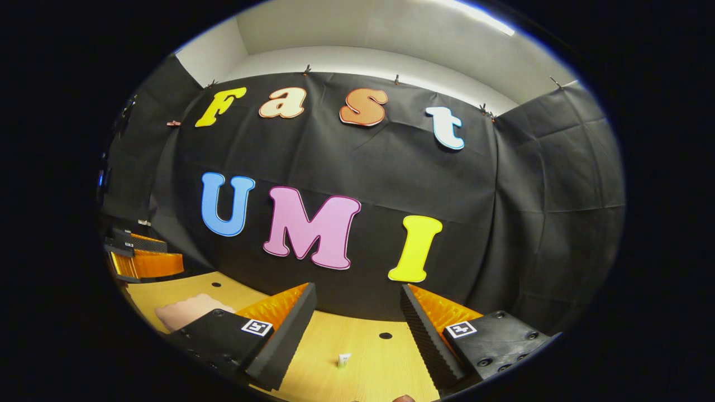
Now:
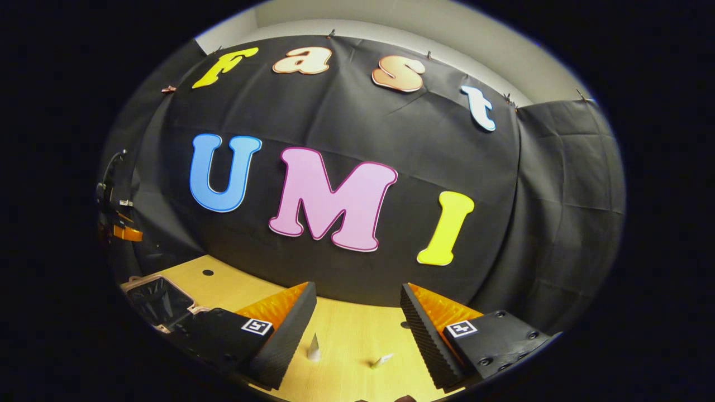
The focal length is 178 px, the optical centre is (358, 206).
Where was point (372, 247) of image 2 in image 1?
[345, 266]
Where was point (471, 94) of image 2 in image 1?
[436, 114]
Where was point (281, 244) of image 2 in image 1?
[274, 262]
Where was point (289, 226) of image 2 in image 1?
[278, 248]
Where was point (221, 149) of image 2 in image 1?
[225, 187]
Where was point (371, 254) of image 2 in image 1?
[345, 272]
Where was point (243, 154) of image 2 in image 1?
[242, 192]
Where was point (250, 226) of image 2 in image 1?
[249, 248]
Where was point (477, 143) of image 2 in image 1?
[444, 164]
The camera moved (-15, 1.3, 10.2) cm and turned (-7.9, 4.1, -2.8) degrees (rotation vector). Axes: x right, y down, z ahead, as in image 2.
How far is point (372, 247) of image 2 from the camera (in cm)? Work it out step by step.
Same point in image 1: (345, 266)
Lens distortion: too large to triangulate
Depth by eye ≈ 55.8 cm
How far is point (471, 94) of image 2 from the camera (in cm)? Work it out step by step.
Same point in image 1: (436, 114)
Lens distortion: too large to triangulate
Depth by eye ≈ 50.4 cm
